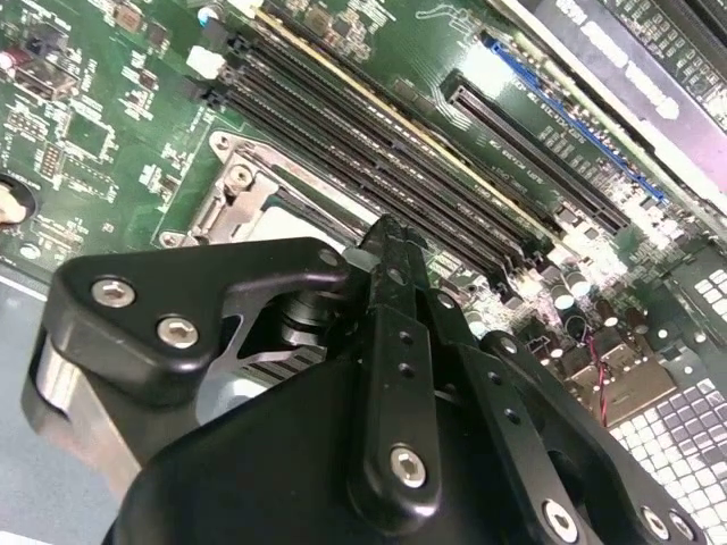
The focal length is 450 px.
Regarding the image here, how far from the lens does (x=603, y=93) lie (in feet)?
0.302

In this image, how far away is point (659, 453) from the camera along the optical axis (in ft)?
0.613

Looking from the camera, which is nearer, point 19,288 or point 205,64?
point 205,64

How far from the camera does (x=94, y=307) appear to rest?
0.066 metres

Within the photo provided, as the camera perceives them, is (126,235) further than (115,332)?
Yes

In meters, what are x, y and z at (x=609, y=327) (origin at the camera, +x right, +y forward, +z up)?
(0.118, 0.214, -0.027)

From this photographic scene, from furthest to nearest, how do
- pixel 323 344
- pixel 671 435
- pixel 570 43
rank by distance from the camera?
pixel 671 435, pixel 323 344, pixel 570 43

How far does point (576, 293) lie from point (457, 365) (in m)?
0.127

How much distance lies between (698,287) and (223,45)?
0.671ft

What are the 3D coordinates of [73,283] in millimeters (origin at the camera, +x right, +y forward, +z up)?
(-44, 68, -2)

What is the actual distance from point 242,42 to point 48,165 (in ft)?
0.344

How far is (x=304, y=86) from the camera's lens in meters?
0.157

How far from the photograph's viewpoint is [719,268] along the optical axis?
18.2 centimetres

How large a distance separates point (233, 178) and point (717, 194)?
0.152 metres

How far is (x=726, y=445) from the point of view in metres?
0.169

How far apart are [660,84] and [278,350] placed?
100 millimetres

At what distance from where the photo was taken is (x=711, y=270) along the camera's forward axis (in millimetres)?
184

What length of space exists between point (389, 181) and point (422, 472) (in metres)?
0.131

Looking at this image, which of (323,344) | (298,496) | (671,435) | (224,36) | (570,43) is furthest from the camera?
(671,435)

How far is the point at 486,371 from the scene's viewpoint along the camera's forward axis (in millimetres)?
93

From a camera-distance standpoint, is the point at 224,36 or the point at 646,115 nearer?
the point at 646,115

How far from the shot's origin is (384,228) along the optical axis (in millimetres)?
146

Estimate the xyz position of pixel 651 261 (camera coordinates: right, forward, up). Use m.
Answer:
(0.128, 0.197, 0.004)
